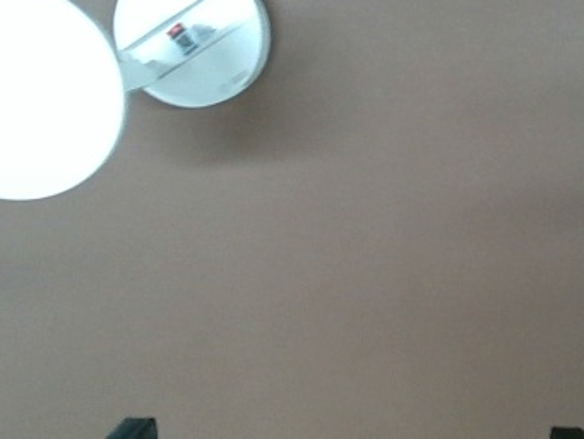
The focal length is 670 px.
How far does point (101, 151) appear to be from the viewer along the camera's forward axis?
38.6 cm

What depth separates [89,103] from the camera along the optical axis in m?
0.380

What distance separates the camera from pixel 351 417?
2.156 feet

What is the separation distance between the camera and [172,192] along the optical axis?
61.9 cm

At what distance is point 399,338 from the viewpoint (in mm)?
626

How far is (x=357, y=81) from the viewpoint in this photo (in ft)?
1.863

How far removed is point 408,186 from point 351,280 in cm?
10.4

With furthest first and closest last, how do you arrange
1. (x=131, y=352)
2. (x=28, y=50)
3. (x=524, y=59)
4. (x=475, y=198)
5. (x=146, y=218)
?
(x=131, y=352)
(x=146, y=218)
(x=475, y=198)
(x=524, y=59)
(x=28, y=50)

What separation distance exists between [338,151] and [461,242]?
139 mm

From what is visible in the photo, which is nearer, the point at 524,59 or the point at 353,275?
the point at 524,59

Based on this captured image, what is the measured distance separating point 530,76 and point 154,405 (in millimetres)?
475

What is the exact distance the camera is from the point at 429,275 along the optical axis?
605mm

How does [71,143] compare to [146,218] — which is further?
[146,218]

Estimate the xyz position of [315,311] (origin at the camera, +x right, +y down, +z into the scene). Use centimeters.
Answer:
(2.4, 8.6, 63.1)

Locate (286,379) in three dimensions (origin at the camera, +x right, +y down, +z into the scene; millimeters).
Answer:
(-3, 156, 655)

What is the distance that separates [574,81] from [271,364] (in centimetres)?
38.3

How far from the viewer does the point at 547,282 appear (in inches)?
23.24

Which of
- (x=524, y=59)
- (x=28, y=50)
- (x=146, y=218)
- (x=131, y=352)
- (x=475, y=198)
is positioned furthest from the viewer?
(x=131, y=352)

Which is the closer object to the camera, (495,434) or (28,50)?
(28,50)

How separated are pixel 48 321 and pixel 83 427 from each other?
117mm

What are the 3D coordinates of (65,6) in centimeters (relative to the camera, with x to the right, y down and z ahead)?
(-11.7, -11.2, 36.8)

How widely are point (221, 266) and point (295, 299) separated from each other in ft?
0.244

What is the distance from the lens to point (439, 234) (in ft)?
1.946
